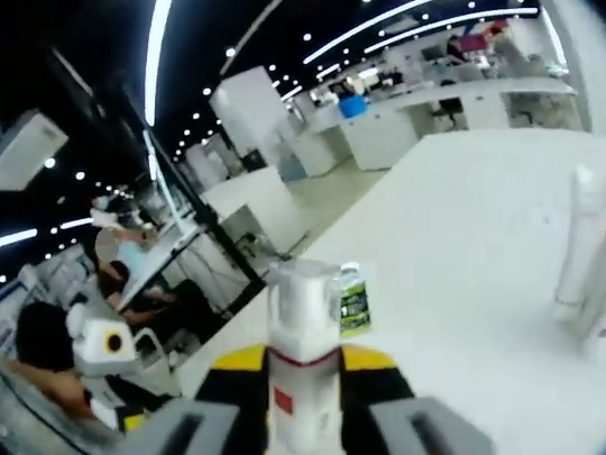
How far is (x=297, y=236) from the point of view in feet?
7.14

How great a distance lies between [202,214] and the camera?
2.093ft

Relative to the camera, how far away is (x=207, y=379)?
7.4cm

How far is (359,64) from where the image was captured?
4.39 metres

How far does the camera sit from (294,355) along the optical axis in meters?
0.08

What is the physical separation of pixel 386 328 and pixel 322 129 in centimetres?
325.3

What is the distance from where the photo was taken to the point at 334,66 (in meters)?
4.65

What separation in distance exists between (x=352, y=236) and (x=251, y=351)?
43.4 centimetres

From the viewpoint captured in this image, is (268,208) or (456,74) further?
(456,74)

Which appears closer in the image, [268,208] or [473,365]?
[473,365]

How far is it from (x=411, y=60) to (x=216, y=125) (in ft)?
15.10

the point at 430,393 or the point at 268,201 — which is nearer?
the point at 430,393

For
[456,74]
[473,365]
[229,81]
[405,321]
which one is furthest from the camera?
[229,81]

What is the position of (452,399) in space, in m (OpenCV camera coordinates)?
(0.153, 0.171, 0.153)

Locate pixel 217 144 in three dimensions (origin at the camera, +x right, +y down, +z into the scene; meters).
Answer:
(-1.969, -1.935, 4.942)

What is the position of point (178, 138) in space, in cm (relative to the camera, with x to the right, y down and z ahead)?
(-286.9, -210.2, 465.7)

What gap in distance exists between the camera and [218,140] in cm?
494.1

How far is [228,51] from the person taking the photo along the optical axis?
9.150 feet

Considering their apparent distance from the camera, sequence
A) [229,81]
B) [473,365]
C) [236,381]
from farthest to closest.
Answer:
[229,81]
[473,365]
[236,381]

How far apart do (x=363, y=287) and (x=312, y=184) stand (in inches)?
131.01

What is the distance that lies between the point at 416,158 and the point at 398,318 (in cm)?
63.2

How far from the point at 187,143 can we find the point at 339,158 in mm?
3522

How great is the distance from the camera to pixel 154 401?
0.17m
